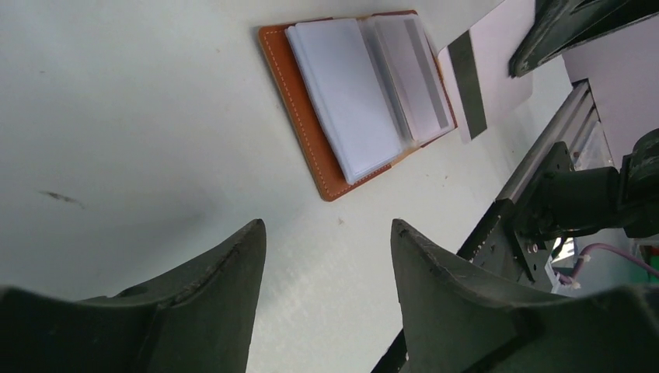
(1) From the viewpoint of this shot, is the spot at pixel (415, 182) under 0.6m away?
A. Yes B. No
Solution: A.
(2) From the viewpoint of this shot, is the spot at pixel (394, 128) under 0.1m away?
A. No B. Yes
Solution: A.
(3) From the viewpoint of this shot, is the spot at pixel (209, 280) under 0.048m away?
A. Yes B. No
Solution: B.
(4) From the viewpoint of this shot, is the spot at pixel (156, 231) under 0.2m away?
A. Yes B. No
Solution: A.
(5) From the viewpoint of this shot, is the spot at pixel (339, 158) under 0.1m away?
A. No B. Yes
Solution: A.
(6) From the viewpoint of this shot, is the spot at pixel (100, 141) under 0.2m away?
A. No B. Yes
Solution: B.
(7) From the camera, how far is the spot at pixel (172, 121)?
A. 0.050m B. 0.153m C. 0.087m
Solution: B.
